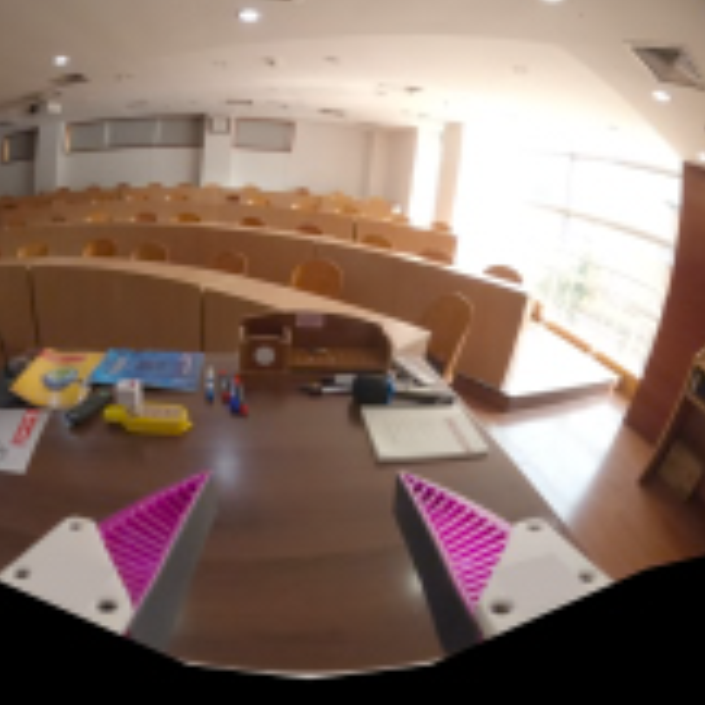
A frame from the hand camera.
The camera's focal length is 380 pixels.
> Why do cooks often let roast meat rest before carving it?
Resting helps the meat keep more of its juices when it is cut.
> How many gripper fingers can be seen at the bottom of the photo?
There are two gripper fingers.
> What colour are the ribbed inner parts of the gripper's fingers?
Bright magenta
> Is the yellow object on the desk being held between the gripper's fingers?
No, the yellow object is lying on the desk away from the fingers.
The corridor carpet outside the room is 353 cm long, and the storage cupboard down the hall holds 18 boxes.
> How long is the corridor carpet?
353 cm
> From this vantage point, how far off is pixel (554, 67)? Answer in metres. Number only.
1.62
